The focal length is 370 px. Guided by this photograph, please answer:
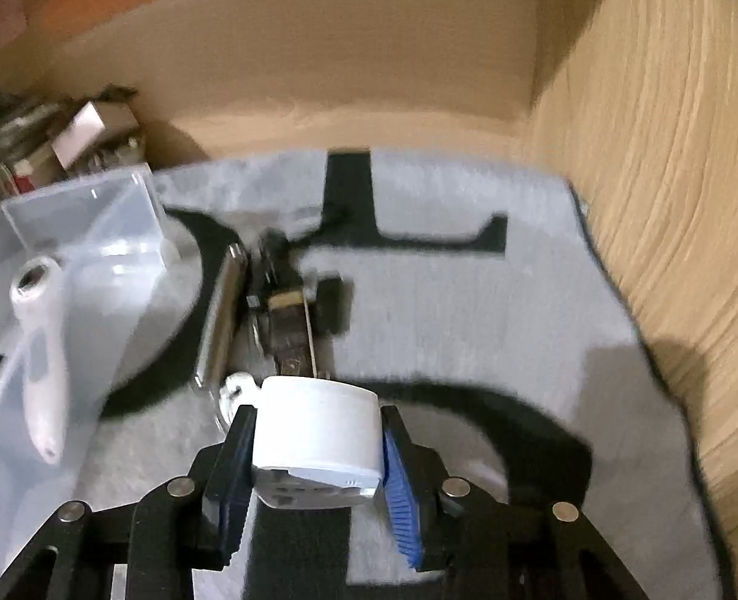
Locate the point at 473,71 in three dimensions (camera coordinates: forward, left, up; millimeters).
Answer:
(319, -115, 234)

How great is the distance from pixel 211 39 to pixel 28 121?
203 millimetres

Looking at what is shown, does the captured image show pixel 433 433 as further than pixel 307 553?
Yes

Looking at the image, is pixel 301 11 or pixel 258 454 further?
pixel 301 11

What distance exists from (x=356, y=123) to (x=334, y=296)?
0.23 meters

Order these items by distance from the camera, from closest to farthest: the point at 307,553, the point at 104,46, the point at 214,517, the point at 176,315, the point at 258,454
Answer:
the point at 214,517
the point at 258,454
the point at 307,553
the point at 176,315
the point at 104,46

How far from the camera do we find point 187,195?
29.8cm

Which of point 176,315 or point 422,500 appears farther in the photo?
point 176,315

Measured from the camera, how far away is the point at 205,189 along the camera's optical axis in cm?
30.3

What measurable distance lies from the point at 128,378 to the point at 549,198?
0.33 m

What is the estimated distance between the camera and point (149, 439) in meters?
0.15

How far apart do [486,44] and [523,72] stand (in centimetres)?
5.0

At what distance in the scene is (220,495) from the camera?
0.07 meters

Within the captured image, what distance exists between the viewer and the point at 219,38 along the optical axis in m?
0.28

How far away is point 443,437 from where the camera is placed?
162 millimetres

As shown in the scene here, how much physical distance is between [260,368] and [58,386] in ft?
0.38

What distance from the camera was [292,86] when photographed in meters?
0.33

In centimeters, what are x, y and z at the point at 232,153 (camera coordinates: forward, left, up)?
(37.7, 14.8, 16.9)

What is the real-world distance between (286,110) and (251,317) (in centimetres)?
25.5

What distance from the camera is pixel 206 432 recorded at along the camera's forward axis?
15.8 cm

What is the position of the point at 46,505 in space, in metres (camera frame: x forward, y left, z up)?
(0.115, 0.164, -0.106)

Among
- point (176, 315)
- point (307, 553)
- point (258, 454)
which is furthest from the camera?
point (176, 315)

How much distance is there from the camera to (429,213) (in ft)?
0.93
